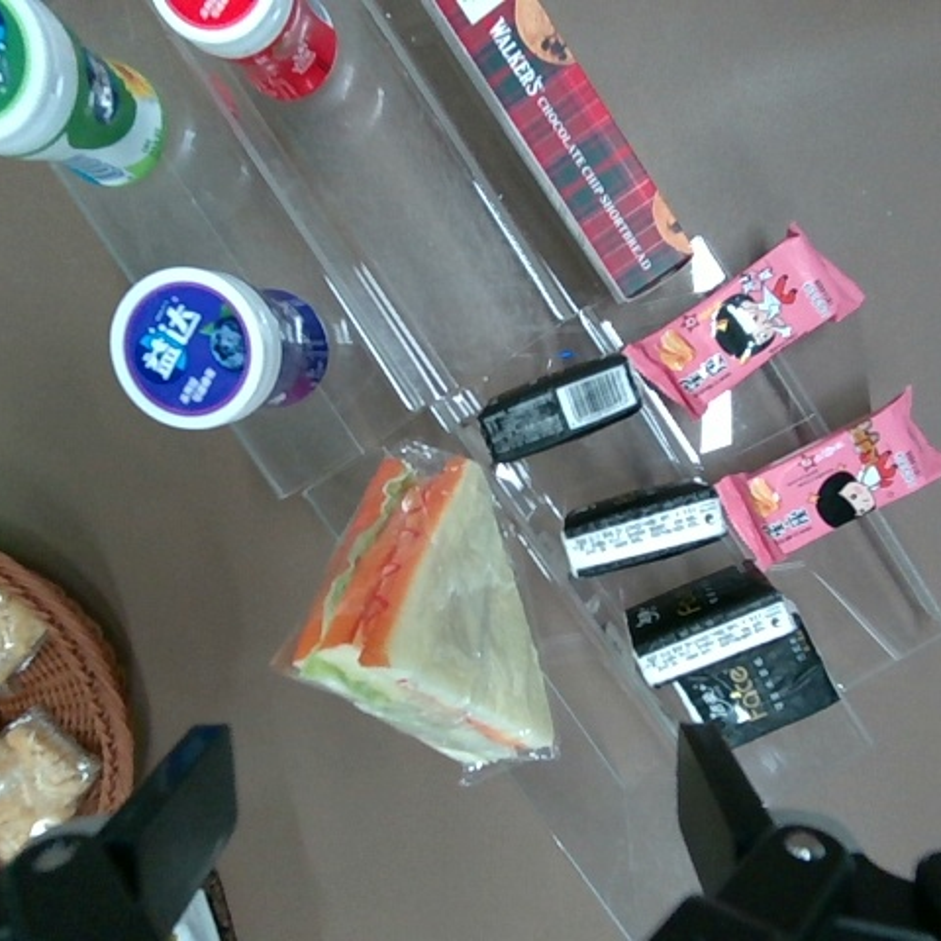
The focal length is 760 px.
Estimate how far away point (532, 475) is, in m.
0.484
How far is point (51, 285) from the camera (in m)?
0.484
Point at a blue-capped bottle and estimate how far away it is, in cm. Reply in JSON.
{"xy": [197, 351], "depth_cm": 25.4}
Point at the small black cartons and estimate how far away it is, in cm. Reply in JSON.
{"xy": [643, 530], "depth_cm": 34.7}
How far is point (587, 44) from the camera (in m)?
0.447
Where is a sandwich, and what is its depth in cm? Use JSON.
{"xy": [422, 618], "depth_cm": 26.0}
